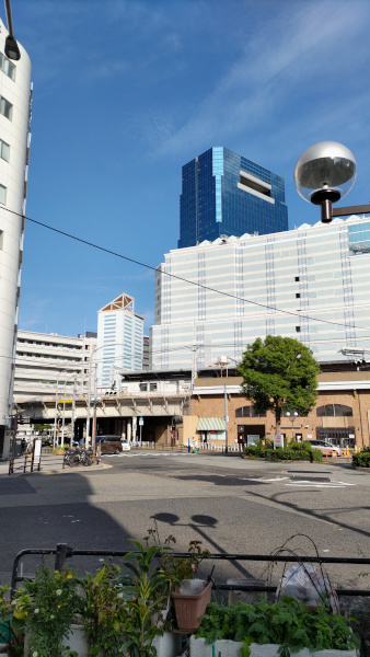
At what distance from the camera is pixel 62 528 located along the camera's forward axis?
10.8 metres

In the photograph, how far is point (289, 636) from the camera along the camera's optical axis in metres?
3.42

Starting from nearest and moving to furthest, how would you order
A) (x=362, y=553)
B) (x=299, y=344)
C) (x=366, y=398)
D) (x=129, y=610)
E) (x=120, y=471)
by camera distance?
(x=129, y=610) → (x=362, y=553) → (x=120, y=471) → (x=299, y=344) → (x=366, y=398)

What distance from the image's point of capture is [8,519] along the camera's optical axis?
12.2 meters

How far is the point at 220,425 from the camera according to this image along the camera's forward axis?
66.2 m

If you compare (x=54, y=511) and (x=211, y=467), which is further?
(x=211, y=467)

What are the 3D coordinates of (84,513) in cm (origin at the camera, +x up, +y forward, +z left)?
(-488, 1282, 265)

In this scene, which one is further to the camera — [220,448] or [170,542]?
[220,448]

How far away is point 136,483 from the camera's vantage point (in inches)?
779

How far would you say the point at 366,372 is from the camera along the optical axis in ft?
195

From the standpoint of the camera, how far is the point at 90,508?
13.5m

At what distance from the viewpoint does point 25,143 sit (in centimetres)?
4331

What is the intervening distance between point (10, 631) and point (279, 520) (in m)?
8.57

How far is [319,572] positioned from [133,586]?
1789 millimetres

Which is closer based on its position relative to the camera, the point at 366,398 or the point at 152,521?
the point at 152,521

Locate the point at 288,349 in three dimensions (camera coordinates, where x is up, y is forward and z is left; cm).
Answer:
(-178, 4038, -861)

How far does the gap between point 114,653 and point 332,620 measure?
64.7 inches

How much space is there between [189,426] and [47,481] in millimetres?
46498

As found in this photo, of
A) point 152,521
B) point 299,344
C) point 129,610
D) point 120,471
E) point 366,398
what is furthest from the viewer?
point 366,398

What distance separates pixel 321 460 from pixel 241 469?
30.9ft

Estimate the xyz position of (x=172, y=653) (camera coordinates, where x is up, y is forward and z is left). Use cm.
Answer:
(-254, 379, 10)

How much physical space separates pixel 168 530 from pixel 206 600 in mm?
6828

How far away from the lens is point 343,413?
195ft
